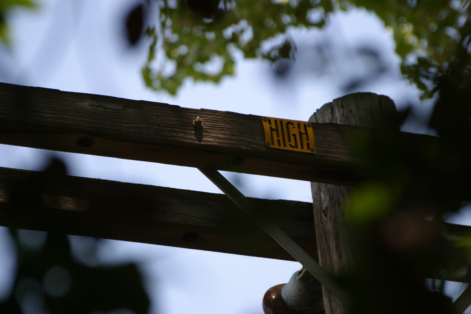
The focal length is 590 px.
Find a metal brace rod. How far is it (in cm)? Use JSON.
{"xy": [274, 233], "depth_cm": 156.5}
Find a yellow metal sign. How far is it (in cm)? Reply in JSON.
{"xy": [288, 134], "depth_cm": 182.4}
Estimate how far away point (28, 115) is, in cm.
163.2
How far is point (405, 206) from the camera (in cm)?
104.9
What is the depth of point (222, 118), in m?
1.786
